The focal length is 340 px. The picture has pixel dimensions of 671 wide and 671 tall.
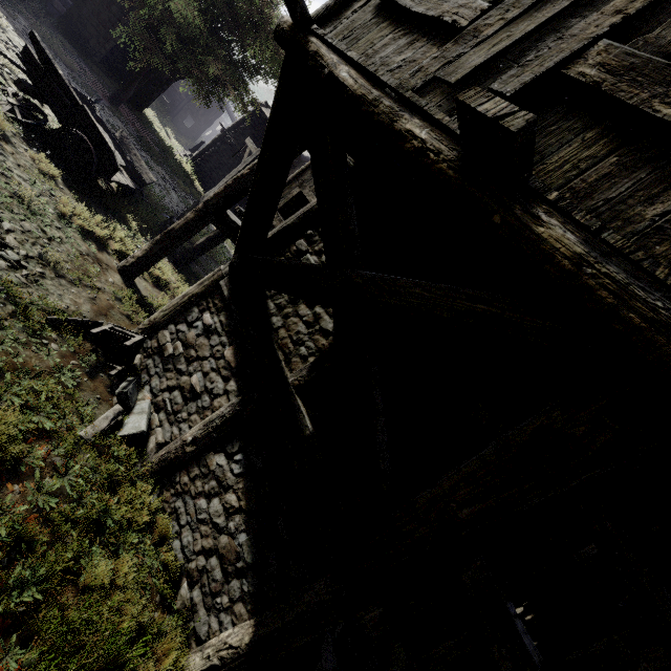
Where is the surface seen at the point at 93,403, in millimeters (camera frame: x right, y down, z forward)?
(-3410, 954, 4734)

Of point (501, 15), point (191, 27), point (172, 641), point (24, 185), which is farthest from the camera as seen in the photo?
point (191, 27)

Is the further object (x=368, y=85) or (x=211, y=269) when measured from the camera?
(x=211, y=269)

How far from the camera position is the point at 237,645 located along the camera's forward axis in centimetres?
362

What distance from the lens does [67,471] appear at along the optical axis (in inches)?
149

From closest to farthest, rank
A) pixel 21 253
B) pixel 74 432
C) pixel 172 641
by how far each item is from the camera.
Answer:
pixel 172 641 → pixel 74 432 → pixel 21 253

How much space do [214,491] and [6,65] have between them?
40.4 feet

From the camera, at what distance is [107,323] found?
5527 millimetres

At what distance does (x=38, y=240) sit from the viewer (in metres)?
5.72

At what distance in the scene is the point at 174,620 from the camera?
381cm

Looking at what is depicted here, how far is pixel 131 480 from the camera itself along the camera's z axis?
4.57 metres

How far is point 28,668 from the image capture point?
2619 millimetres

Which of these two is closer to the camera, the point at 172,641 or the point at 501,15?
the point at 501,15

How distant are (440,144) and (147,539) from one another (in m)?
5.25

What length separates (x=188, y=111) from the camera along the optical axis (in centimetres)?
3247

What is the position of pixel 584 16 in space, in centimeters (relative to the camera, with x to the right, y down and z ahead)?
(174, -223, 234)

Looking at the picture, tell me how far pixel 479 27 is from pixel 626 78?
1.26 metres

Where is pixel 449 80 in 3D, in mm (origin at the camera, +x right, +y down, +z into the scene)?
(851, -1910, 2510)

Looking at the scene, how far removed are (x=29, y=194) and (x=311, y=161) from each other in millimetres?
5684

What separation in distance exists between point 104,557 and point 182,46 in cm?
1686

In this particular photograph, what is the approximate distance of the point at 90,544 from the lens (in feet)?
11.5

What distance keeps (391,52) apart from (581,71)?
5.32ft

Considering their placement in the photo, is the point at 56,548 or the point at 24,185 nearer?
the point at 56,548
